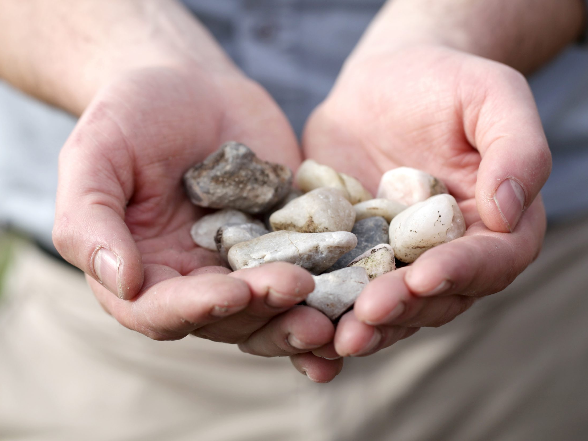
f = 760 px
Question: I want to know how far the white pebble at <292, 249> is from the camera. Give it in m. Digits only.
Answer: 0.31

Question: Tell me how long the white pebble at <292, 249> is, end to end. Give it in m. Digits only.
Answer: 0.05

